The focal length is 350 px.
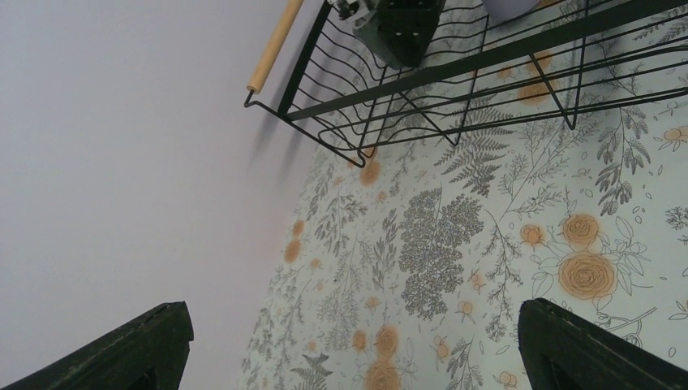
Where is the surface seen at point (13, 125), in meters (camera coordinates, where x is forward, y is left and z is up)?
(0.366, 0.349, 0.072)

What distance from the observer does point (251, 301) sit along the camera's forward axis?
556 mm

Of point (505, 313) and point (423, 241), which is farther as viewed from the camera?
point (423, 241)

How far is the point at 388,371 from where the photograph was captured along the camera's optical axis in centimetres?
36.6

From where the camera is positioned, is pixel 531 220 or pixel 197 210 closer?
pixel 531 220

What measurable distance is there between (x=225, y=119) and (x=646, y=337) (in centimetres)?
53.5

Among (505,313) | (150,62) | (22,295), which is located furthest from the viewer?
(150,62)

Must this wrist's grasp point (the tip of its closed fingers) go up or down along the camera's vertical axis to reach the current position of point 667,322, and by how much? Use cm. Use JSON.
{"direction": "down", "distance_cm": 5.4}

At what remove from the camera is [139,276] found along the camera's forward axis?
0.444 metres

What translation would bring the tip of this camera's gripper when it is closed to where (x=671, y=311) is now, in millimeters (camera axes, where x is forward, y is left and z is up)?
(146, -224, -47)

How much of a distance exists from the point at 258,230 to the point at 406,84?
0.362m

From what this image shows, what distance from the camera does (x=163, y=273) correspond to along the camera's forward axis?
0.464 metres

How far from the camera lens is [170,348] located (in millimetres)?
87

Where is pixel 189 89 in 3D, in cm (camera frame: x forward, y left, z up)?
(49.8, 22.2, 14.8)

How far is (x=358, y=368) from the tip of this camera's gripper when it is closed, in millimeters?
338

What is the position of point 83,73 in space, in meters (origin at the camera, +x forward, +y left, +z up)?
(0.411, 0.309, 0.142)

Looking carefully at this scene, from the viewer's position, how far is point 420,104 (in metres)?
0.517

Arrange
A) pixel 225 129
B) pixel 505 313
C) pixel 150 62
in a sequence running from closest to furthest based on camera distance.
pixel 505 313
pixel 150 62
pixel 225 129

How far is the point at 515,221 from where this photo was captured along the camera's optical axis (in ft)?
1.126

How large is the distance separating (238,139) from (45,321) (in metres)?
0.324

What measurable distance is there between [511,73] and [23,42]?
0.552m

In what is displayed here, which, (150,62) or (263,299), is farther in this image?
(263,299)

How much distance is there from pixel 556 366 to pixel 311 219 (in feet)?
1.662

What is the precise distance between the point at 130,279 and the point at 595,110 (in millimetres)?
551

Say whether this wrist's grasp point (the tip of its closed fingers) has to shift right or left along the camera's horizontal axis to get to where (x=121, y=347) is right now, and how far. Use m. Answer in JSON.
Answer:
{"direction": "left", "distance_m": 0.046}

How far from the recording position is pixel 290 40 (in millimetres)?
632

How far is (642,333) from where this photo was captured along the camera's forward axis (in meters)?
0.246
